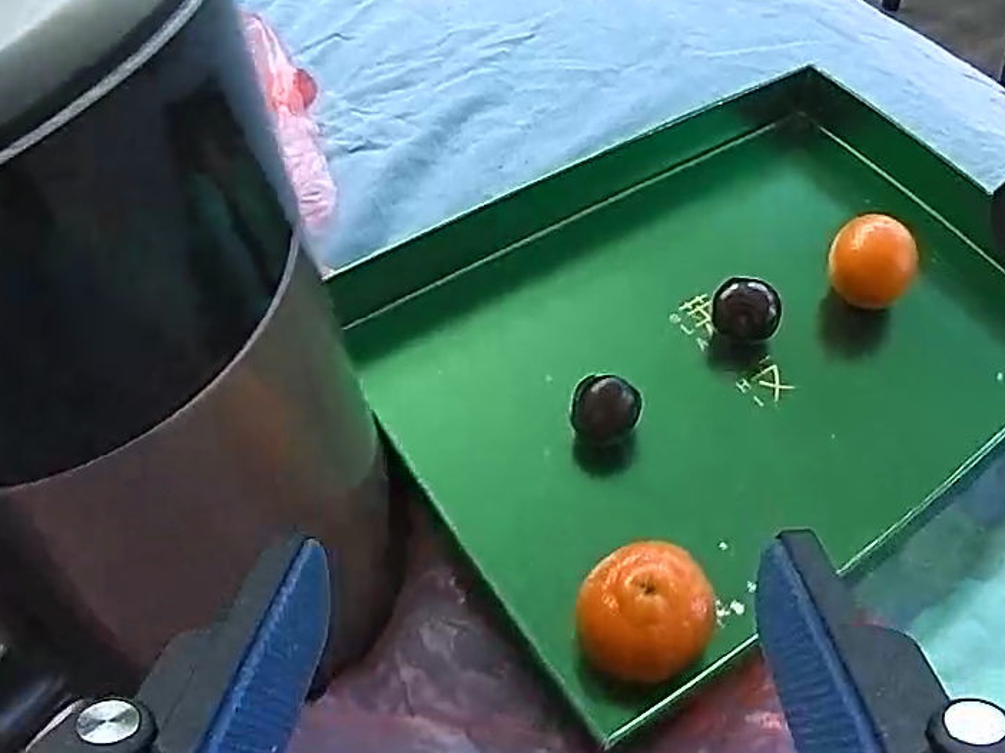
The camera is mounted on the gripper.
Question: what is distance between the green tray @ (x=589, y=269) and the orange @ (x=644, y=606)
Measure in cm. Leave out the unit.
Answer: 17.9

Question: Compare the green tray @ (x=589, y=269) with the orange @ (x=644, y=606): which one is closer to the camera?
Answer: orange

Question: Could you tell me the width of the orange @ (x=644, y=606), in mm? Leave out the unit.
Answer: 43

